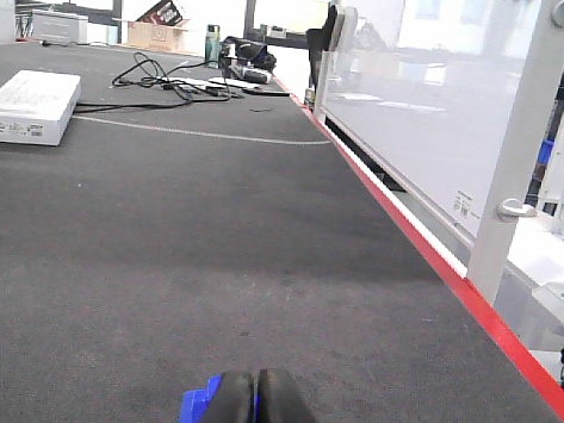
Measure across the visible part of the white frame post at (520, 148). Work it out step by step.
True span ≈ 3.8 cm
Opposite edges: (502, 143), (538, 153)
Span in the image = √((538 − 502)² + (153 − 143)²) = 37 px
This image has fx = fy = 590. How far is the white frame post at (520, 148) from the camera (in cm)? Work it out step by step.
Depth = focal length × true span ÷ span in the image = 590 × 3.8 ÷ 37 = 60.6 cm
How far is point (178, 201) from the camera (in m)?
0.827
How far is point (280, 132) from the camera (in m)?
1.405
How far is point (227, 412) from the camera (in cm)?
10.6
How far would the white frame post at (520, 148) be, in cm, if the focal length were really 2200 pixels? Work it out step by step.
Depth = focal length × true span ÷ span in the image = 2200 × 3.8 ÷ 37 = 225.9 cm
